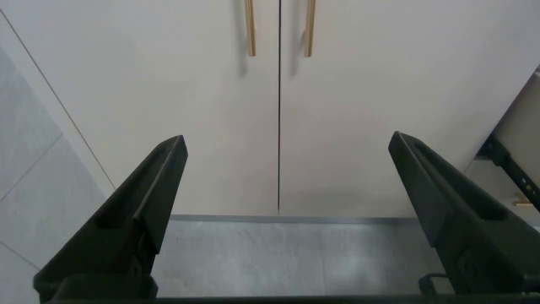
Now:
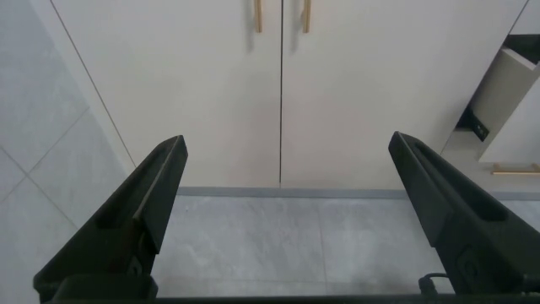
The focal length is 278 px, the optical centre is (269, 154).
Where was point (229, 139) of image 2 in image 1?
[221, 168]
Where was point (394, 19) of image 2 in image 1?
[412, 39]
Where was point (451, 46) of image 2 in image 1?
[477, 70]
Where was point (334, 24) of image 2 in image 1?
[342, 45]
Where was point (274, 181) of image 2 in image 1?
[272, 207]
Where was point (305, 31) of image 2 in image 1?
[308, 54]
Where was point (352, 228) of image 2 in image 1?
[357, 258]
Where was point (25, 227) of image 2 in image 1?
out of view
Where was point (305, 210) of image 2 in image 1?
[306, 237]
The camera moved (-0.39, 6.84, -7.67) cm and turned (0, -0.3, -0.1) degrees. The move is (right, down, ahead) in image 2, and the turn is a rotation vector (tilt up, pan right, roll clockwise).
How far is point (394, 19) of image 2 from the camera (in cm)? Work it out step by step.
Same point in image 1: (412, 39)
Lens distortion: small
Without the rotation = (412, 39) rotated by (0, 0.3, 0.1) degrees = (414, 39)
Shift in x = 414 - 394 = 20 px
Pixels from centre = 414 - 269 = 145 px
Depth = (focal length * move right - pixels from centre * move ahead) / shift = (278 * (-0.39) - 145 * (-7.67)) / 20 = (-108.42 - (-1112.15)) / 20 = 1003.73 / 20 = 50.2 cm
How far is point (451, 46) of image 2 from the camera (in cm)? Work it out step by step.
Same point in image 1: (477, 70)
Lens distortion: small
Without the rotation = (477, 70) rotated by (0, 0.3, 0.1) degrees = (479, 70)
Shift in x = 479 - 451 = 28 px
Pixels from centre = 479 - 269 = 210 px
Depth = (focal length * move right - pixels from centre * move ahead) / shift = (278 * (-0.39) - 210 * (-7.67)) / 28 = (-108.42 - (-1610.7)) / 28 = 1502.28 / 28 = 53.7 cm
